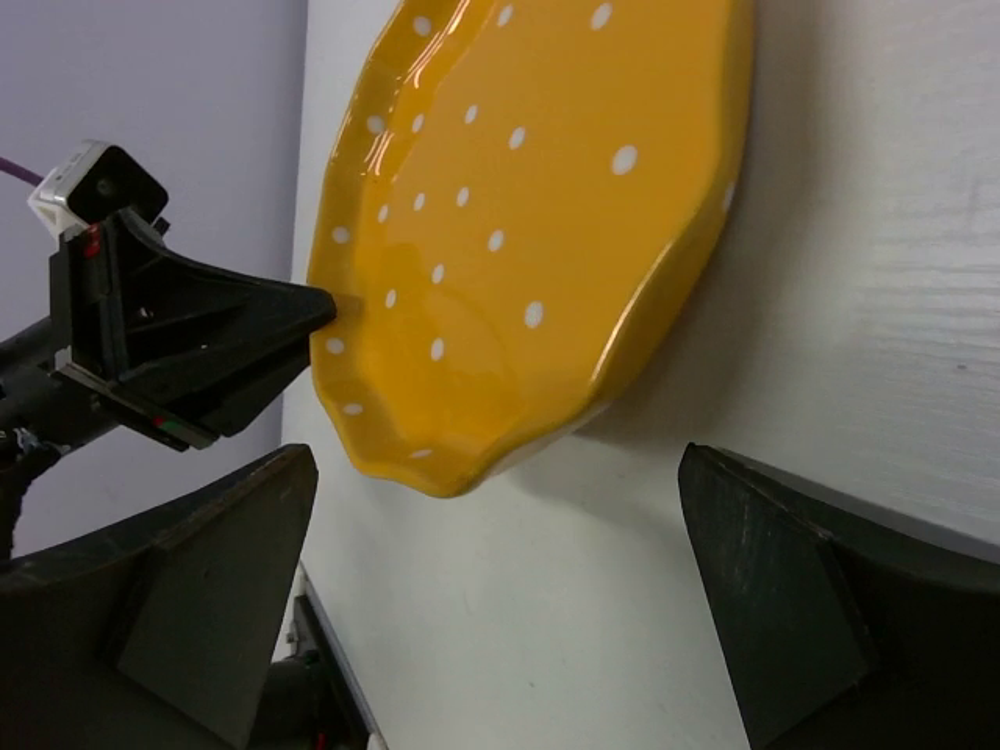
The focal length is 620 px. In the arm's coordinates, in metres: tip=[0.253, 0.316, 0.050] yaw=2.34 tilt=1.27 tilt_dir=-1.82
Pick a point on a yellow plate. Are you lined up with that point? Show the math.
Yellow plate: pixel (533, 167)
Where the gripper would land, going straight down: (497, 458)
Error right in the picture: about -0.018 m (measured parallel to the ground, though from here the point appears right of the landing spot)
Error up in the picture: about 0.085 m
Picture right, in the arm's axes = (cos(yaw), sin(yaw)) = (cos(2.34), sin(2.34)) = (-0.696, 0.718)
Picture up, in the arm's axes = (-sin(yaw), cos(yaw)) = (-0.718, -0.696)
Move = error right * picture right + error up * picture up = -0.018 * (-0.696, 0.718) + 0.085 * (-0.718, -0.696) = (-0.049, -0.072) m
New position = tip + move = (0.253, 0.316) + (-0.049, -0.072) = (0.204, 0.244) m
Distance to move = sqrt((-0.049)^2 + (-0.072)^2) = 0.087 m
Lined up (within 0.02 m)? 0.087 >= 0.02, so no
